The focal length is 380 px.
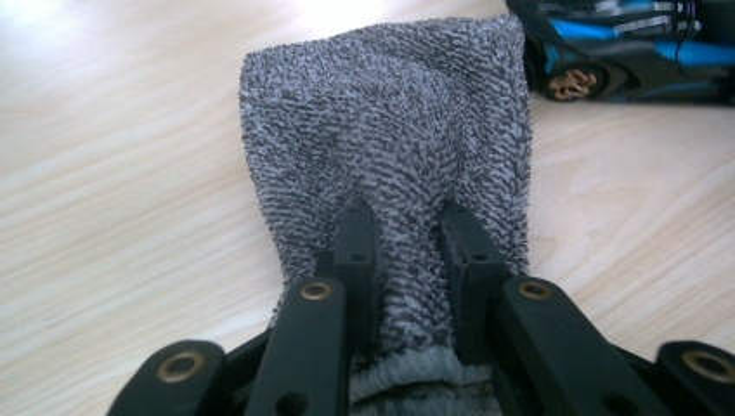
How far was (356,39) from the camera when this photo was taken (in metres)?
0.113

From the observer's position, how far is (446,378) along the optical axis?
0.247 ft

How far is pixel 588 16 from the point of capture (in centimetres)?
14.4

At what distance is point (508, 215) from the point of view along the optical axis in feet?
0.307

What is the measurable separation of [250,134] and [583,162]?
12.6cm

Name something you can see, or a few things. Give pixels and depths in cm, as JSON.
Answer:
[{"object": "bunched grey cloth", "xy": [390, 122], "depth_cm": 9.5}]

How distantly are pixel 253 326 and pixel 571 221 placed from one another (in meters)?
0.122

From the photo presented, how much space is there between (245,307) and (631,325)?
0.432 ft

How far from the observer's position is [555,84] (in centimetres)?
15.2

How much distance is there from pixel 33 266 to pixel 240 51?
0.130 metres

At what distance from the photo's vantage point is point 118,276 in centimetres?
14.4

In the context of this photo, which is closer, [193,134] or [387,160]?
[387,160]

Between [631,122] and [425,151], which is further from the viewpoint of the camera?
[631,122]

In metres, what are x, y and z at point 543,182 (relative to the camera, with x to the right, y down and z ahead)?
(0.068, -0.010, 0.146)

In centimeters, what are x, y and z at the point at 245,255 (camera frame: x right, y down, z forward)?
(-4.7, 1.8, 14.4)

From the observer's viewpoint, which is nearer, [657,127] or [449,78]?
[449,78]

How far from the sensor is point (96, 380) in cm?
12.9

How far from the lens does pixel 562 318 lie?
0.060 metres
